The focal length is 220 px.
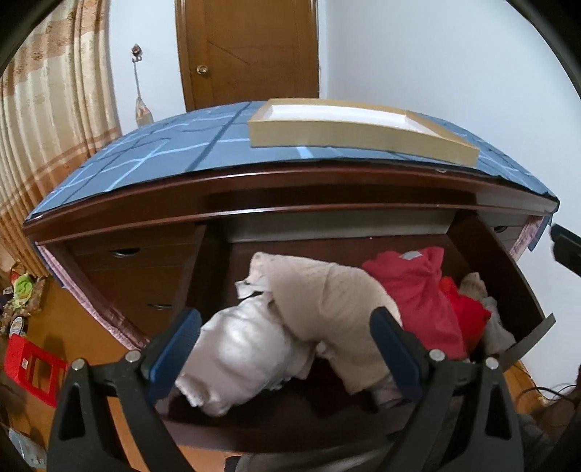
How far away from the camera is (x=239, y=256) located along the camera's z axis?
0.324 m

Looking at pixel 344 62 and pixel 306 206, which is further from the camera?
pixel 344 62

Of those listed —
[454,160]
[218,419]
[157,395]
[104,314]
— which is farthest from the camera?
[104,314]

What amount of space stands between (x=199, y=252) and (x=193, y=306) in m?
0.060

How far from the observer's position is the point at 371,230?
34.1cm

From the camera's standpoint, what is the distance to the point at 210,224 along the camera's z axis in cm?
26.4

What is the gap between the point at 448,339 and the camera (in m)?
0.141

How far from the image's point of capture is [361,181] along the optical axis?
0.203 meters

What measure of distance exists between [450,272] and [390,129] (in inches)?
9.63

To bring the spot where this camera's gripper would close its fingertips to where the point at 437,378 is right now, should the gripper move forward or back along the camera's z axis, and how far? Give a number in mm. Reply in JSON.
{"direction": "back", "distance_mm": 79}

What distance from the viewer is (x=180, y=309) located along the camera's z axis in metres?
0.168

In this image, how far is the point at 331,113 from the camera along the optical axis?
1.270ft

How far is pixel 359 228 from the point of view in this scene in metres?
0.338

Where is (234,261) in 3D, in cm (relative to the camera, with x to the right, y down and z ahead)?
(-7.2, 1.9, 31.7)

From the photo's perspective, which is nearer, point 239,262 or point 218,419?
point 218,419

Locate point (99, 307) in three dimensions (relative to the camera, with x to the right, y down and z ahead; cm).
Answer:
(-48.4, 15.3, 41.7)

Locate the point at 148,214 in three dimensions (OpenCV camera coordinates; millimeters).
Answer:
(-155, -40, 219)

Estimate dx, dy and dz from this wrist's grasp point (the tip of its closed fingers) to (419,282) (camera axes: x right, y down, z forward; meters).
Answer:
(0.119, -0.005, 0.038)

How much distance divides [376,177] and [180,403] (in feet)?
0.911

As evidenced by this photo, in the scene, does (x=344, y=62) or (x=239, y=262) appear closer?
(x=239, y=262)

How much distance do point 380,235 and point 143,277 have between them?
1.437 ft

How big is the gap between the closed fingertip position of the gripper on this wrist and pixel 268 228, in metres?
0.213

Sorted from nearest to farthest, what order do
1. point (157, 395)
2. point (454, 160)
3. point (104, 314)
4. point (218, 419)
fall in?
point (157, 395)
point (218, 419)
point (454, 160)
point (104, 314)

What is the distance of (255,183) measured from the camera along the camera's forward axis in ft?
0.653

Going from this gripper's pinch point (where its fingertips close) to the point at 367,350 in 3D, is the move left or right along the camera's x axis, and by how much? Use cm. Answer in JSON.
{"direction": "right", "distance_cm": 5.4}

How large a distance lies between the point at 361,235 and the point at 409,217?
0.089 m

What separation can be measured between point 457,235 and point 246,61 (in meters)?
1.440
